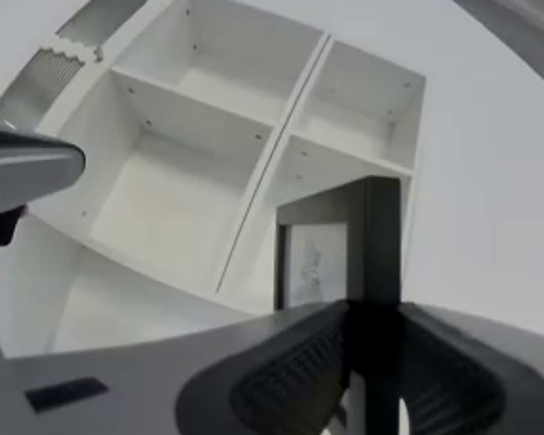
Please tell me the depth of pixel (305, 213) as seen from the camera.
15.5 centimetres
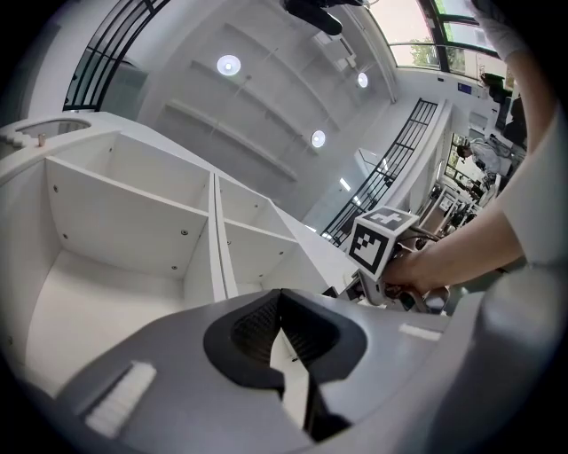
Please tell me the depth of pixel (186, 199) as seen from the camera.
46.6 centimetres
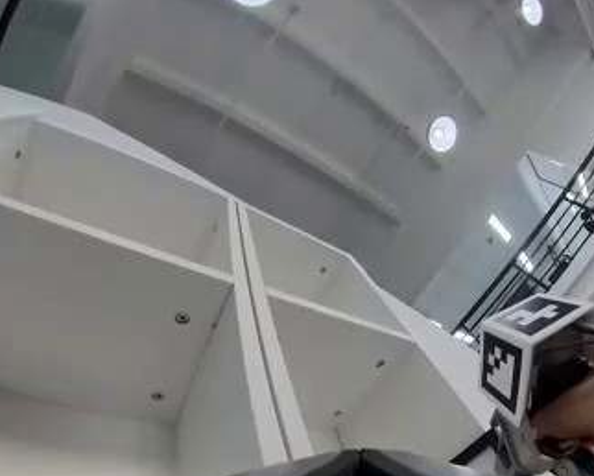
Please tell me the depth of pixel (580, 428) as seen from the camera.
9.3 centimetres
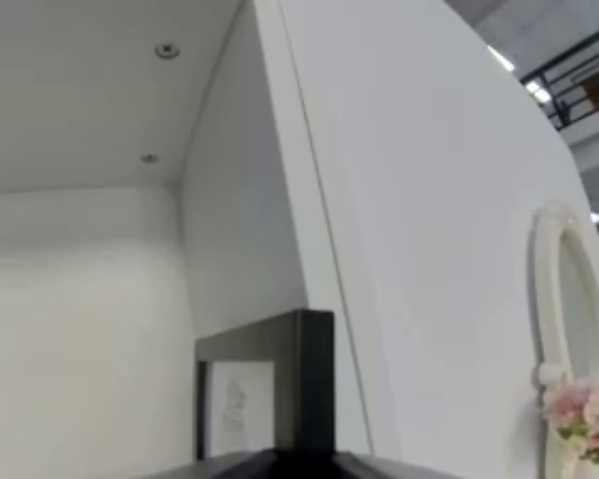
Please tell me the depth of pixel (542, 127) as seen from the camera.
123.1 centimetres
